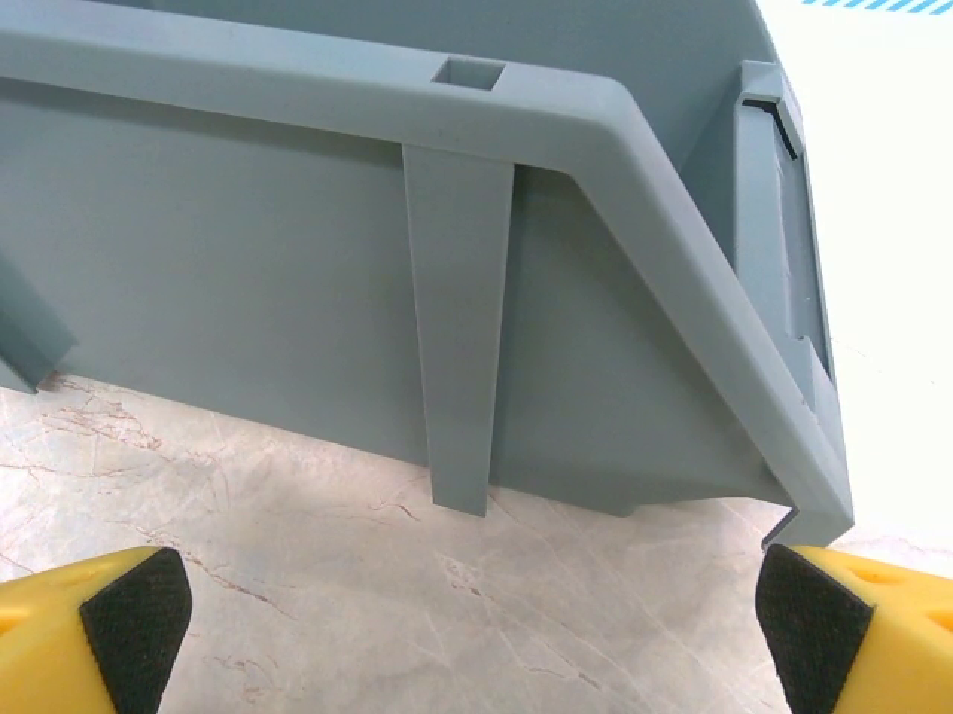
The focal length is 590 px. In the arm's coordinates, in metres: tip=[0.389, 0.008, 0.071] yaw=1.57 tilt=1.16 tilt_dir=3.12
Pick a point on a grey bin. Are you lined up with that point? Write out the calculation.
Grey bin: pixel (298, 268)
Where the gripper would land if lowered vertically: (465, 662)
Error right in the picture ≈ -0.032 m
Error up in the picture ≈ 0.048 m
Picture right, in the arm's axes = (cos(yaw), sin(yaw)) = (cos(1.57), sin(1.57)) = (0.001, 1.000)
Picture up, in the arm's axes = (-sin(yaw), cos(yaw)) = (-1.000, 0.001)
Move = error right × picture right + error up × picture up = -0.032 × (0.001, 1.000) + 0.048 × (-1.000, 0.001) = (-0.048, -0.032) m
Target = tip + move = (0.389, 0.008) + (-0.048, -0.032) = (0.341, -0.024) m
Length of the move = √((-0.048)² + (-0.032)²) = 0.058 m
Lined up (within 0.02 m)? 0.058 ≥ 0.02, so no
